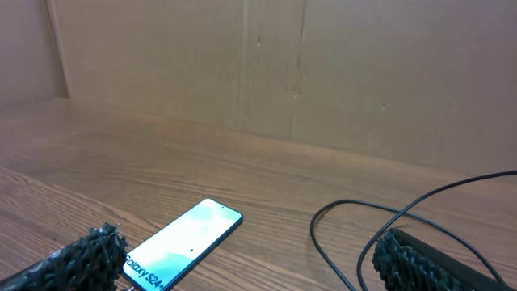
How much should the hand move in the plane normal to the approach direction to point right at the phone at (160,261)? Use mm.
112mm left and 179mm down.
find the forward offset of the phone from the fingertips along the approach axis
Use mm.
About 146mm.
